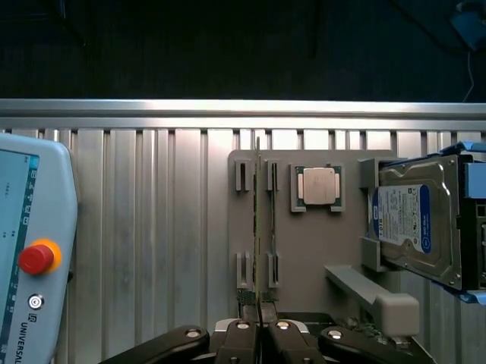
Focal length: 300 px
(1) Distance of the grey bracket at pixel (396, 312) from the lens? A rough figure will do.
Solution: 22 centimeters
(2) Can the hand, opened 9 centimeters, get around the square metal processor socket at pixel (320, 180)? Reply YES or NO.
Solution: YES
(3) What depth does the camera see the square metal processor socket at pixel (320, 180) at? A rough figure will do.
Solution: 35 centimeters
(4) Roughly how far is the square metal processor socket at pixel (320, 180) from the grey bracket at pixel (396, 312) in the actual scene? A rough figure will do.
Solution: 16 centimeters
